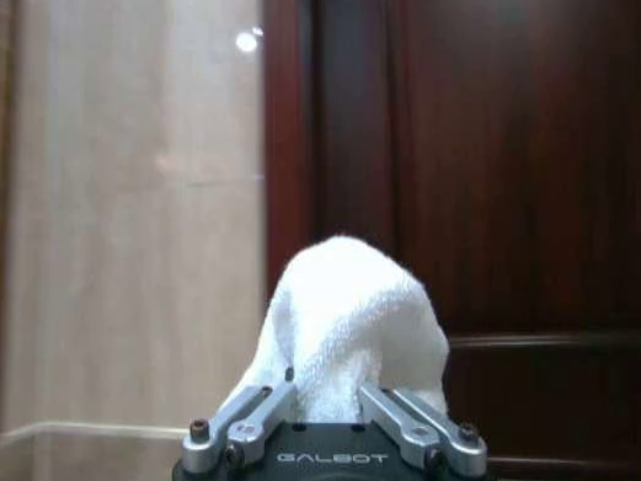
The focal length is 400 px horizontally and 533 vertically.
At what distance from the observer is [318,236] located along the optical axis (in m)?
0.637

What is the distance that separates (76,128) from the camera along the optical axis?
29.46 inches

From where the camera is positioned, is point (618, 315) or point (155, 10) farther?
point (155, 10)

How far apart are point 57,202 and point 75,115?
0.442 ft

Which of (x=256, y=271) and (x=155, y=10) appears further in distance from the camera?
(x=155, y=10)

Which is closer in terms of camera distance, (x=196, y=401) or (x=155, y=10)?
(x=196, y=401)

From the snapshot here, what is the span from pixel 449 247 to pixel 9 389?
74.6cm

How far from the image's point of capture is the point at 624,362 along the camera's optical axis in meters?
0.631

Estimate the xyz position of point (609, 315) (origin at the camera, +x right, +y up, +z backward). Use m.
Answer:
(0.445, -0.087, -0.640)

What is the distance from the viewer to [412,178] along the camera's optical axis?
0.715 m

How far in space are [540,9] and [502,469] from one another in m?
0.570

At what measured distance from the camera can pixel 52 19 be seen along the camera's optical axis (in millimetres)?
749

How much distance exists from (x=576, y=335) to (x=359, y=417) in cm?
60.1

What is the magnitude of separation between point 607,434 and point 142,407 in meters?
0.736

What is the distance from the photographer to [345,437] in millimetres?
147

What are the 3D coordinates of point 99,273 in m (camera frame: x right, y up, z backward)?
(-0.402, -0.045, -0.705)

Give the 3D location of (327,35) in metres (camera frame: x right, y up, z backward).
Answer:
(0.012, 0.289, -0.757)

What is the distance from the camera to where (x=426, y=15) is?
73.8 centimetres

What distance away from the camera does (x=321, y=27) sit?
73.4 cm

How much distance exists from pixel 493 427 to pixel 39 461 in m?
0.723

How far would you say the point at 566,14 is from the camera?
690 millimetres
